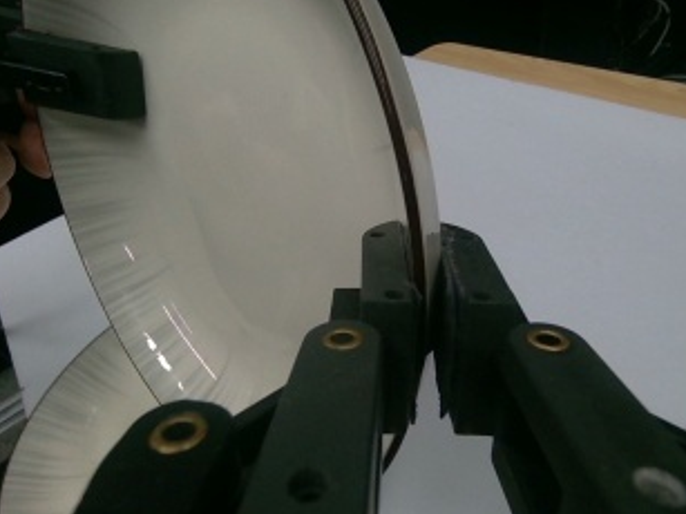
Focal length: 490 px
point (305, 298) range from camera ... 15.9 cm
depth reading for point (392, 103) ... 8.3 cm
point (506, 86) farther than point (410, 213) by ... 39.2 cm
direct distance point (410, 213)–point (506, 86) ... 45.3 cm
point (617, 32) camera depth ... 149.9 cm
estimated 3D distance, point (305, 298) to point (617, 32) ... 178.0 cm
